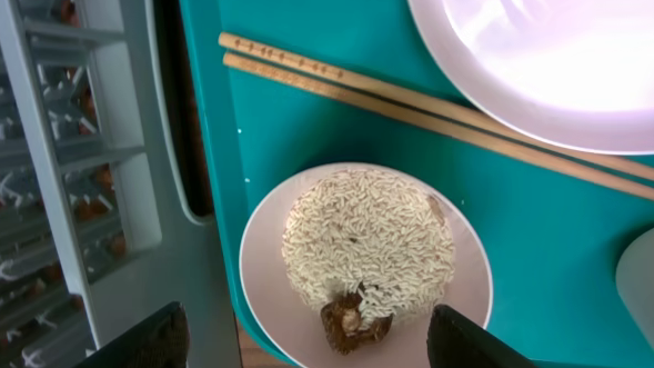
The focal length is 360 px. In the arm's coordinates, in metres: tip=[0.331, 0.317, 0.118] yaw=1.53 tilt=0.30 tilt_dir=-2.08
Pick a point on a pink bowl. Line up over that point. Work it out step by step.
Pink bowl: pixel (388, 366)
Going straight down, the gripper lands at: (361, 200)
Error right in the image ~ 0.022 m
Error up in the image ~ -0.079 m
Image right, in the arm's axes = (cos(yaw), sin(yaw)) = (cos(1.53), sin(1.53)) = (0.041, 0.999)
Image up, in the arm's axes = (-sin(yaw), cos(yaw)) = (-0.999, 0.041)
Move = error right * image right + error up * image up = 0.022 * (0.041, 0.999) + (-0.079) * (-0.999, 0.041) = (0.080, 0.019) m
Target = tip + move = (0.331, 0.317) + (0.080, 0.019) = (0.411, 0.336) m
Distance to move = sqrt(0.080**2 + 0.019**2) = 0.082 m
Already lined up (within 0.02 m)? 0.082 >= 0.02, so no
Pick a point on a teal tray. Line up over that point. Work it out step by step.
Teal tray: pixel (557, 225)
Going straight down, the gripper lands at: (361, 200)
Error right in the image ~ 0.098 m
Error up in the image ~ -0.006 m
Image right, in the arm's axes = (cos(yaw), sin(yaw)) = (cos(1.53), sin(1.53)) = (0.041, 0.999)
Image up, in the arm's axes = (-sin(yaw), cos(yaw)) = (-0.999, 0.041)
Move = error right * image right + error up * image up = 0.098 * (0.041, 0.999) + (-0.006) * (-0.999, 0.041) = (0.010, 0.098) m
Target = tip + move = (0.331, 0.317) + (0.010, 0.098) = (0.341, 0.415) m
Distance to move = sqrt(0.010**2 + 0.098**2) = 0.099 m
Already lined up (within 0.02 m)? 0.099 >= 0.02, so no
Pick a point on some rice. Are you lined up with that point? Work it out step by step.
Rice: pixel (368, 236)
Going straight down, the gripper lands at: (361, 200)
Error right in the image ~ 0.005 m
Error up in the image ~ -0.019 m
Image right, in the arm's axes = (cos(yaw), sin(yaw)) = (cos(1.53), sin(1.53)) = (0.041, 0.999)
Image up, in the arm's axes = (-sin(yaw), cos(yaw)) = (-0.999, 0.041)
Move = error right * image right + error up * image up = 0.005 * (0.041, 0.999) + (-0.019) * (-0.999, 0.041) = (0.019, 0.004) m
Target = tip + move = (0.331, 0.317) + (0.019, 0.004) = (0.350, 0.321) m
Distance to move = sqrt(0.019**2 + 0.004**2) = 0.019 m
Lined up (within 0.02 m)? 0.019 < 0.02, so yes
